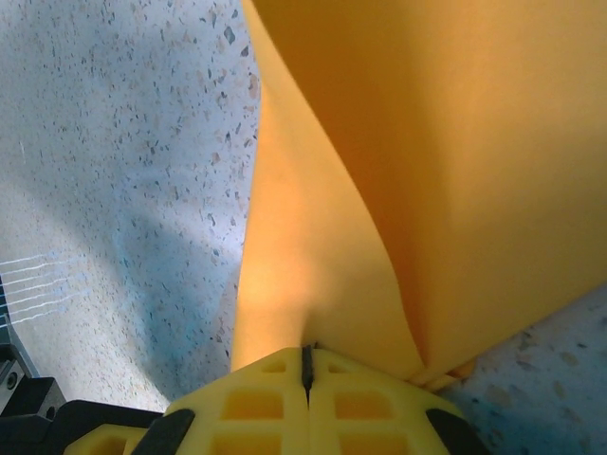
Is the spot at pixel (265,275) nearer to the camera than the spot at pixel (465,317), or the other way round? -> The spot at pixel (465,317)
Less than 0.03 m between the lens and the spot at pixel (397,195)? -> No
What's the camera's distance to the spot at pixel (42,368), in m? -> About 0.453 m
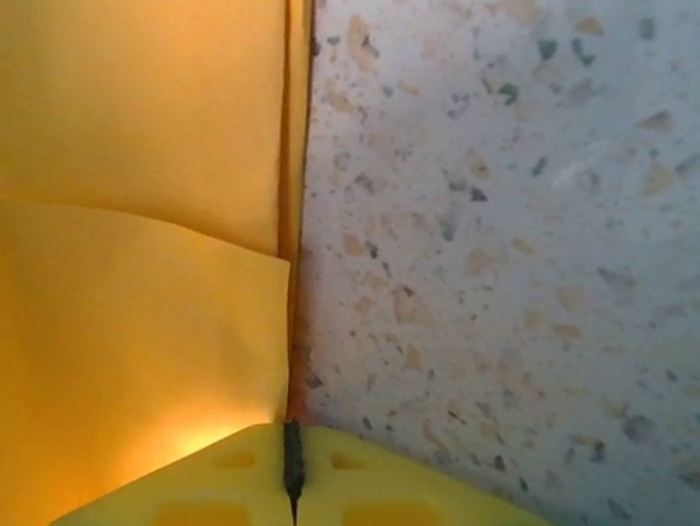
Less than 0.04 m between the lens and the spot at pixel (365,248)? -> No
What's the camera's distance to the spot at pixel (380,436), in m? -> About 0.087 m
